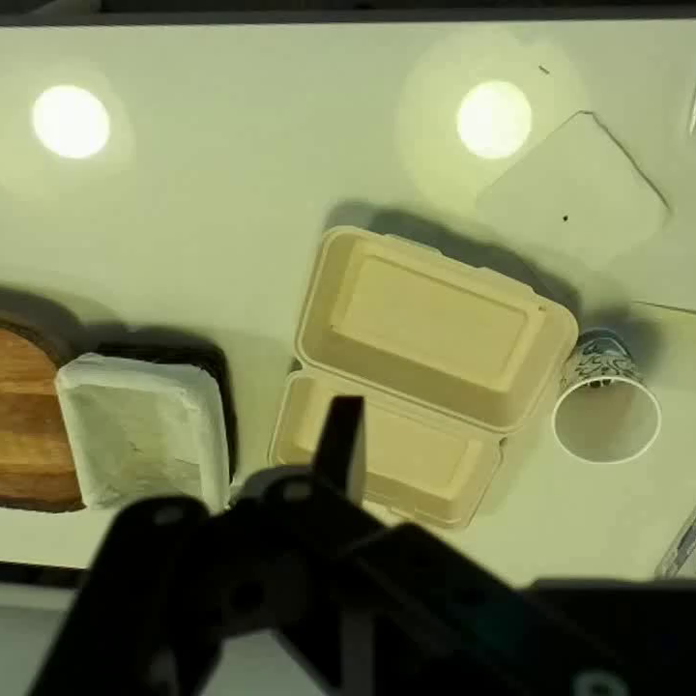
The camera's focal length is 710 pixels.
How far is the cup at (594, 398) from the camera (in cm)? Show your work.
True span: about 10.1 cm
Opposite edges: (570, 356), (630, 460)
Span in pixels = sqrt((630 - 570)^2 + (460 - 356)^2) = 120 px
Depth = focal length * true span / span in pixels = 710 * 10.1 / 120 = 59.8 cm
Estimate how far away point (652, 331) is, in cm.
65.4
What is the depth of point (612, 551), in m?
0.797
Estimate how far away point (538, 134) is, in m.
0.581
